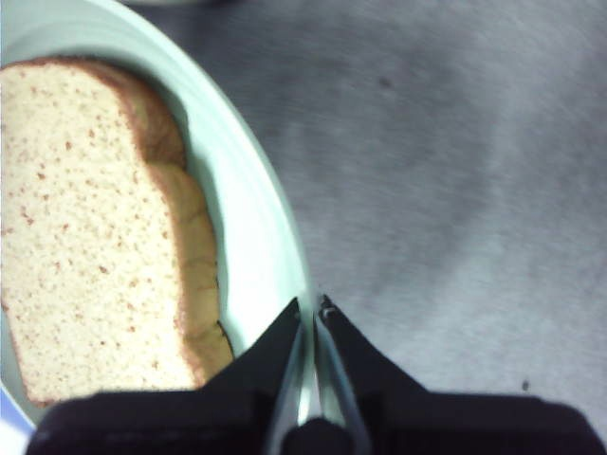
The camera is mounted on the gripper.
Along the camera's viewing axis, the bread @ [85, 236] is 0.162 meters out.
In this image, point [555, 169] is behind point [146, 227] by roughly 0.049 meters.
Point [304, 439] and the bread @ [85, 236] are 0.133 meters apart.
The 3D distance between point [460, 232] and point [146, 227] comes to 0.148 meters.
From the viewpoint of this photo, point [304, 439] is 0.062 meters away.
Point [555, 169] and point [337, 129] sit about 0.109 meters from each other.
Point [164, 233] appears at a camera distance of 0.149 meters.
